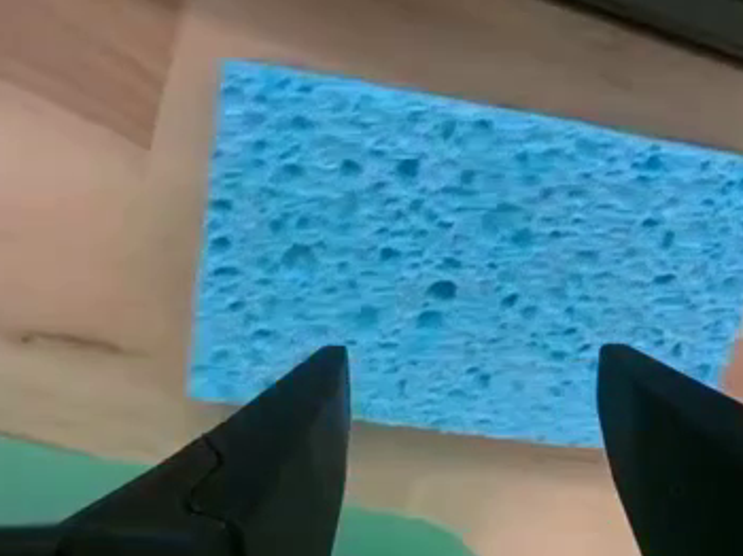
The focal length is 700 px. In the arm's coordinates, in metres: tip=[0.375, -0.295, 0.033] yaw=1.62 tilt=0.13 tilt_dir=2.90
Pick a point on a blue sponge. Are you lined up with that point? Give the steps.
Blue sponge: at (459, 236)
Where the gripper would land: (477, 342)
Offset right in the picture ~ -0.003 m
Offset up in the picture ~ 0.021 m
Picture right, in the arm's axes = (cos(yaw), sin(yaw)) = (cos(1.62), sin(1.62)) = (-0.049, 0.999)
Picture up, in the arm's axes = (-sin(yaw), cos(yaw)) = (-0.999, -0.049)
Move = offset right * picture right + offset up * picture up = -0.003 * (-0.049, 0.999) + 0.021 * (-0.999, -0.049) = (-0.021, -0.004) m
Target = tip + move = (0.375, -0.295) + (-0.021, -0.004) = (0.354, -0.299) m
Length of the move = sqrt((-0.021)**2 + (-0.004)**2) = 0.021 m
Lined up (within 0.02 m)? 0.021 >= 0.02, so no
